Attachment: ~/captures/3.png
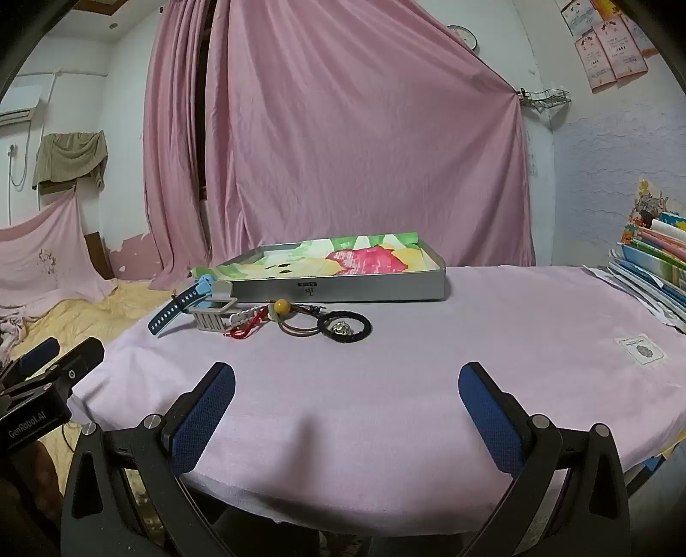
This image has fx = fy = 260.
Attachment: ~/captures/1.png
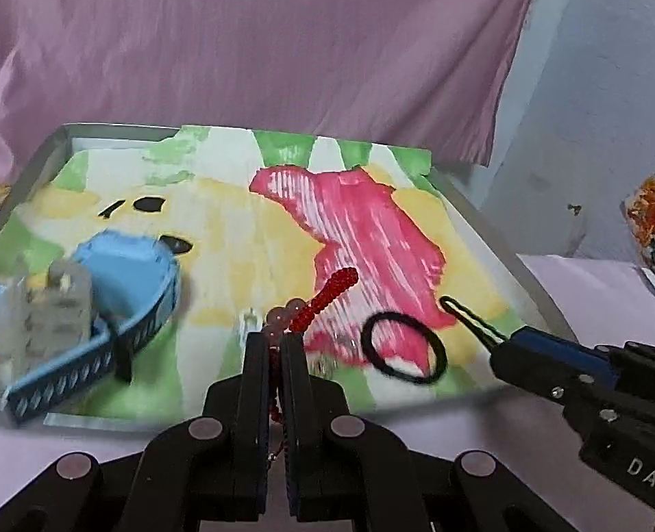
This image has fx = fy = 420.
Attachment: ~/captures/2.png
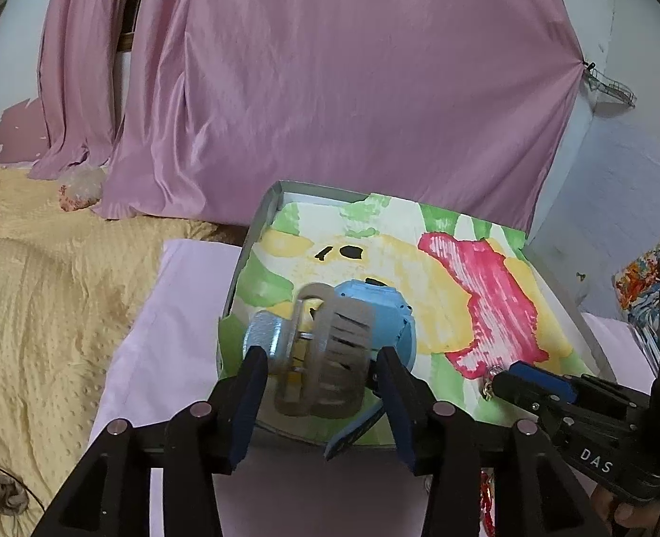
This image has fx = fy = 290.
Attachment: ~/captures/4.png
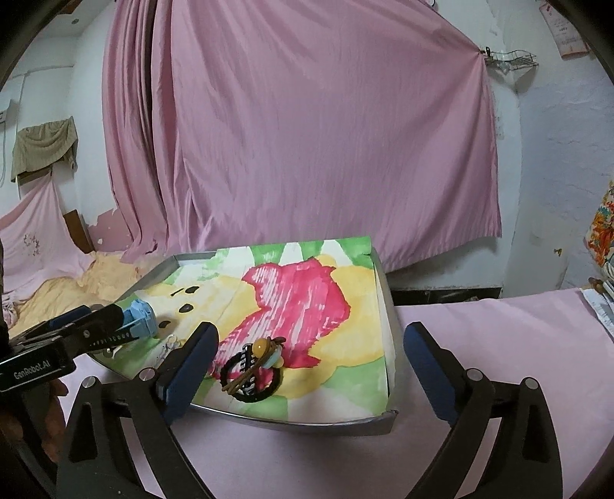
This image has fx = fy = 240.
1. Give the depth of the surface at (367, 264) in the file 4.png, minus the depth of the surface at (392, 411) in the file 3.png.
5.8 in
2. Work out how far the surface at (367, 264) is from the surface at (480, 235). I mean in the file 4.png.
36.8 in
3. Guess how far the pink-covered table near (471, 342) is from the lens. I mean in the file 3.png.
8.5 in
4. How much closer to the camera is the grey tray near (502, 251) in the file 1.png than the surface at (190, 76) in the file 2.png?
11.1 in
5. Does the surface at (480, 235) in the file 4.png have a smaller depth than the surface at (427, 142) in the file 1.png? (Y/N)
Y
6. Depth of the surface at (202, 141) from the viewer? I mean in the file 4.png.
33.3 in
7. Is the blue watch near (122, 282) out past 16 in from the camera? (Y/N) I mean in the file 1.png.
N
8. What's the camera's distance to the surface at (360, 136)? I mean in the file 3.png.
40.2 in
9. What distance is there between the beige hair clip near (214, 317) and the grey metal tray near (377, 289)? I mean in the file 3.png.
7.4 in
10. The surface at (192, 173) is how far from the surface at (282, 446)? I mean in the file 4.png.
40.2 in
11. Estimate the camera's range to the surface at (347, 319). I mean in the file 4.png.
9.4 in
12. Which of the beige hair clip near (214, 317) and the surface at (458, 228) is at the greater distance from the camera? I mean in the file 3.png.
The surface at (458, 228)
